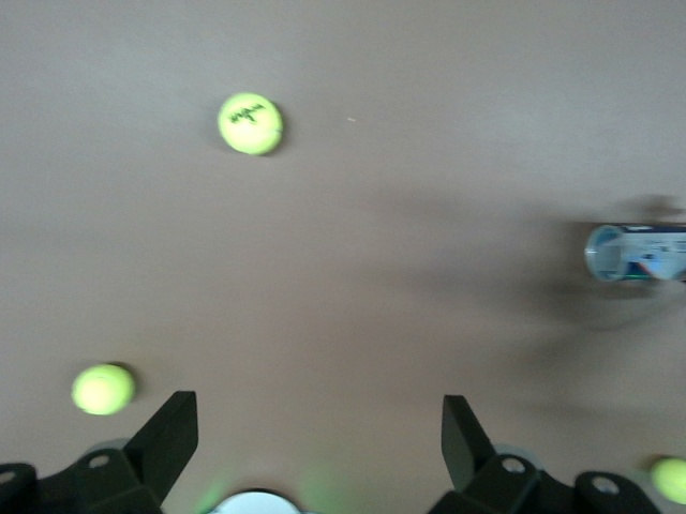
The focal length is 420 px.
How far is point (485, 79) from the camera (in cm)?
51.9
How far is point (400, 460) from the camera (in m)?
0.68
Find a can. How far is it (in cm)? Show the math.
Position in the image: (638, 254)
Opposite edges: (635, 224), (635, 280)
Apparent size = 280 − 224 = 56 px
Actual size ≈ 7.3 cm
Depth = focal length × actual size / apparent size = 420 × 7.3 / 56 = 54.8 cm
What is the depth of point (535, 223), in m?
0.58
